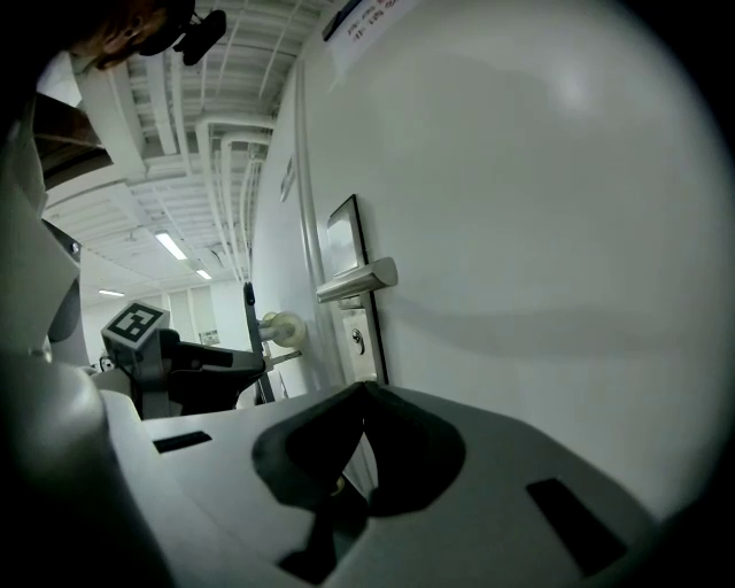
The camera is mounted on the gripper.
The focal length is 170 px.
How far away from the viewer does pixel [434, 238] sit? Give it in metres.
0.142m
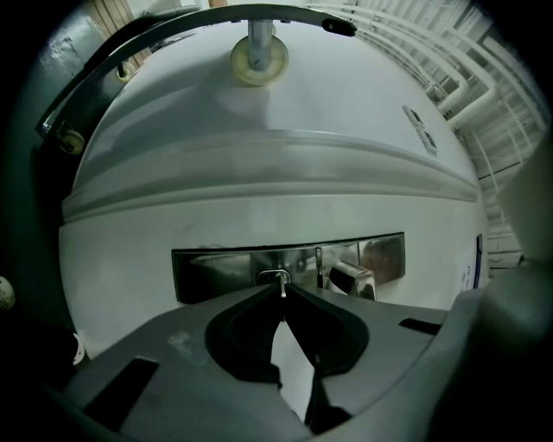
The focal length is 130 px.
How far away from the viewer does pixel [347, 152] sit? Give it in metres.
0.176m
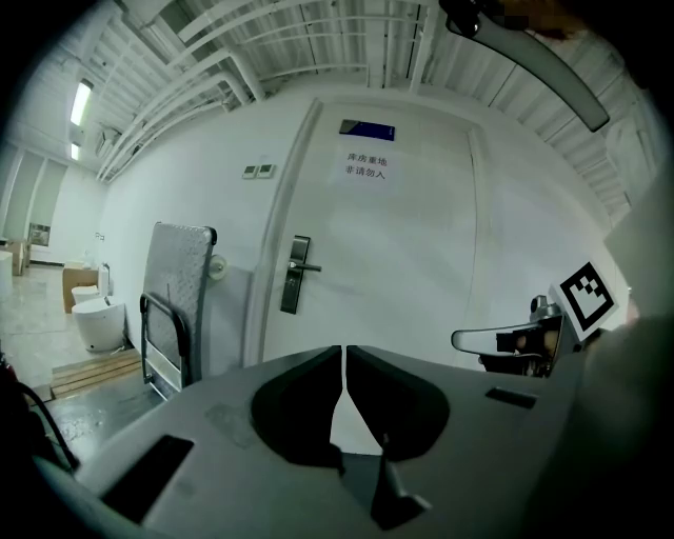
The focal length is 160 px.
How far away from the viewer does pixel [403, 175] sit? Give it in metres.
0.616m
